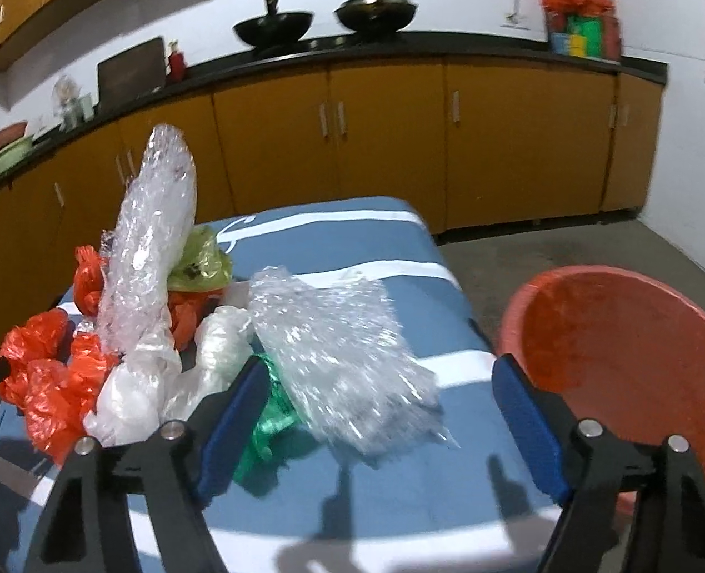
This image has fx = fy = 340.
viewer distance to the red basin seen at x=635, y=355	11.9 in
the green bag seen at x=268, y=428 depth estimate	7.0 in
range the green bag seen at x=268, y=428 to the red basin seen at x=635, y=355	16.0 in
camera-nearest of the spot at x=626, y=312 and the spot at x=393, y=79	The spot at x=626, y=312
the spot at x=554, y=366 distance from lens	13.6 in
